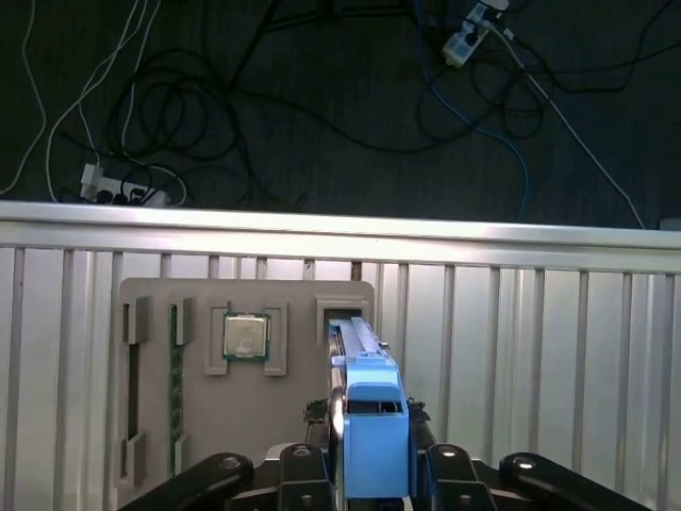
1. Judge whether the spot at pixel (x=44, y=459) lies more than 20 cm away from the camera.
yes
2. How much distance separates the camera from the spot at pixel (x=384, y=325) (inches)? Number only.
14.0
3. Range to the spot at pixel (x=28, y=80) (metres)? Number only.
1.167
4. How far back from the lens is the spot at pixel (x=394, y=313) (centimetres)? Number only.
35.6
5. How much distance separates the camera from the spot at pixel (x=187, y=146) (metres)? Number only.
1.166
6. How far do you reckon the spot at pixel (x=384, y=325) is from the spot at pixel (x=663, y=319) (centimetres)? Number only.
24.6
